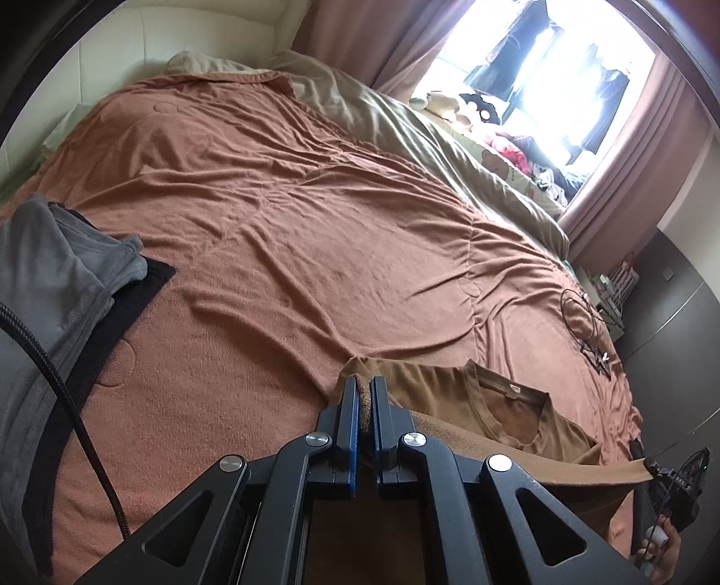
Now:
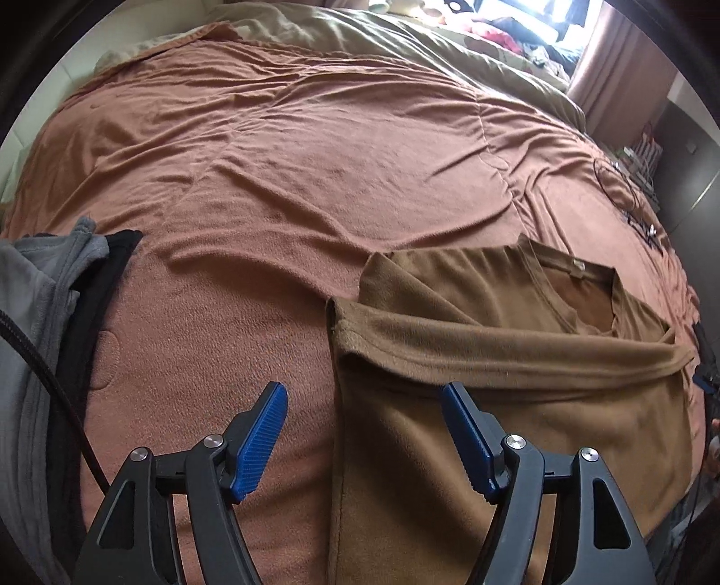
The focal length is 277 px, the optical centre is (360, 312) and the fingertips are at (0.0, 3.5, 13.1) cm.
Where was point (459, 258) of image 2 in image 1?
[415, 372]
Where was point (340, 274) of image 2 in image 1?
[324, 364]
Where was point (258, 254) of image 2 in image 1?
[267, 329]
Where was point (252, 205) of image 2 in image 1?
[268, 284]
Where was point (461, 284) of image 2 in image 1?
[411, 392]
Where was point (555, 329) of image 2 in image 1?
[477, 433]
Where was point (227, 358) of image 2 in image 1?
[230, 403]
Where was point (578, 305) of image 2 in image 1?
[505, 421]
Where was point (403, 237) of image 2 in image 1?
[377, 346]
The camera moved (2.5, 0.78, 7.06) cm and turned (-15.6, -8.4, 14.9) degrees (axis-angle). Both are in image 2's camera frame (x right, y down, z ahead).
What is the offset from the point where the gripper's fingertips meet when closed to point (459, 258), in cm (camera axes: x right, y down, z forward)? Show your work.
In image 1: (415, 372)
Lens distortion: too large to triangulate
Depth ≈ 22.1 cm
Right of the camera ≈ 8.4 cm
Down from the camera ≈ -4.5 cm
From the fingertips = (right, down, depth) - fingertips = (8.4, -4.5, 22.1) - (0.0, 3.5, 13.1) = (8.4, -8.0, 9.0) cm
Between the fingers? no
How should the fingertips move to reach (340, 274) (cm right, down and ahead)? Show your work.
In image 1: (324, 364)
Lens distortion: small
Corrected for the turn = (324, 364) rotated by (15.6, 8.4, -14.9) degrees = (369, 291)
Parallax in x = 369 - 340 = 29 px
Pixels from centre = 369 - 360 = 9 px
Depth = (focal length × move right - pixels from centre × move ahead) / parallax = (277 × 2.5 - 9 × 7.06) / 29 = (692.5 - 63.54) / 29 = 628.96 / 29 = 21.7 cm
Right of the camera = (x - centre x) × depth / focal length = (340 - 360) × 21.7 / 277 = -1.6 cm
Down from the camera = (y - centre y) × depth / focal length = (274 - 312) × 21.7 / 277 = -3.0 cm
From the fingertips = (right, down, depth) - fingertips = (-1.6, -3.0, 21.7) - (0.0, 3.5, 13.1) = (-1.6, -6.5, 8.6) cm
Between the fingers? no
